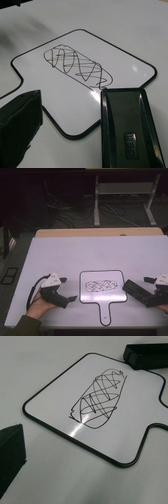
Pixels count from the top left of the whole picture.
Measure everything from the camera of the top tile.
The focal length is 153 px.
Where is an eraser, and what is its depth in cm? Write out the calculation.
Position in the image: (129, 129)
Edges: (102, 129), (155, 127)
Size in pixels = sqrt((155 - 102)^2 + (129 - 127)^2) = 53 px
Actual size: about 4.8 cm
Depth = focal length * actual size / size in pixels = 153 * 4.8 / 53 = 13.9 cm
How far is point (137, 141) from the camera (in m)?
0.13
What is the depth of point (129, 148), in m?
0.12
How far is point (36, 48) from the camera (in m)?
0.29
